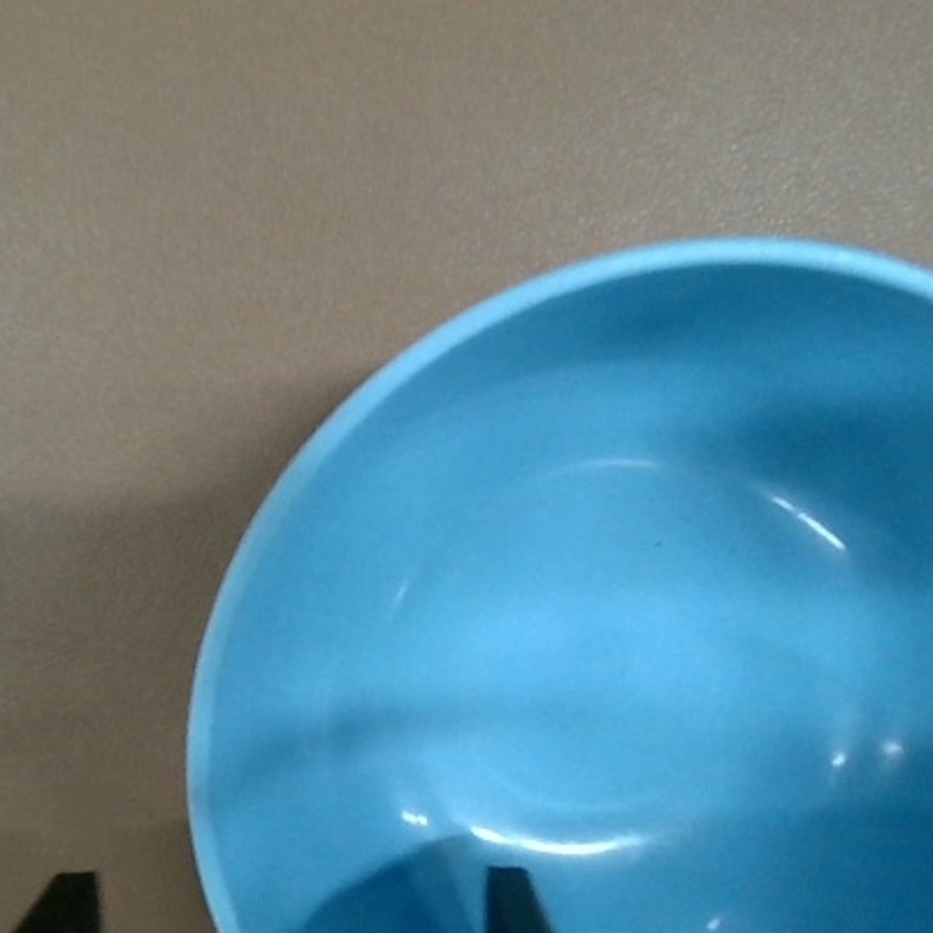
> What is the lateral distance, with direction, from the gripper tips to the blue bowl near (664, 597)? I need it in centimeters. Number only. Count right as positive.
+6.6
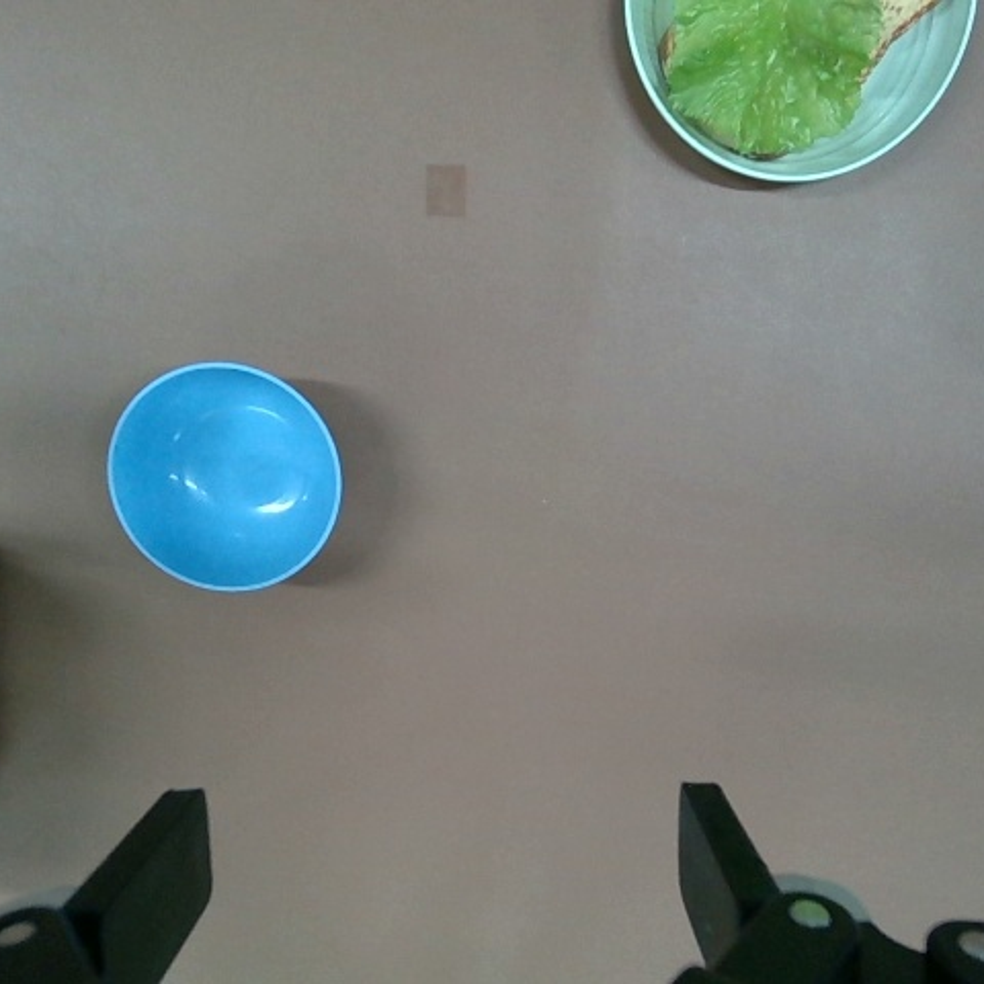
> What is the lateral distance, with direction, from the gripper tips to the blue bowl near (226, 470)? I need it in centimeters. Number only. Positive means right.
-16.3
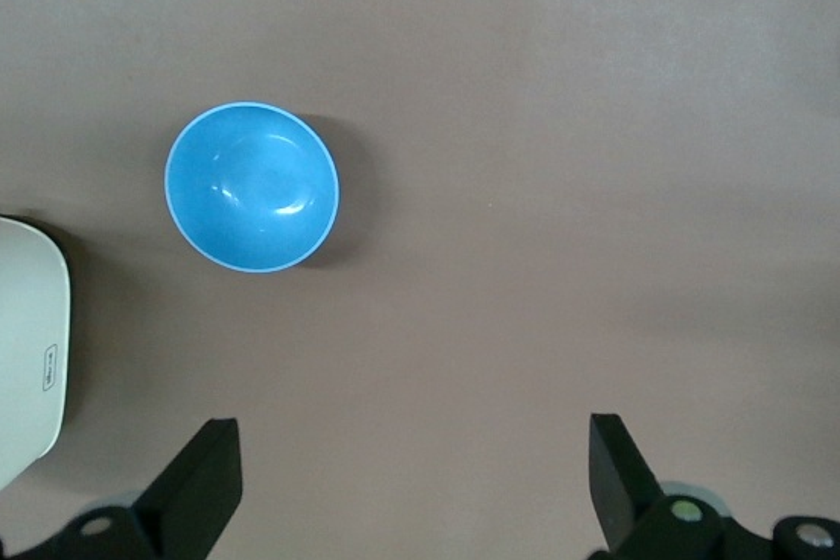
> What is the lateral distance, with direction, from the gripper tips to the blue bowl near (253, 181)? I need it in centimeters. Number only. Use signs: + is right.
-16.2
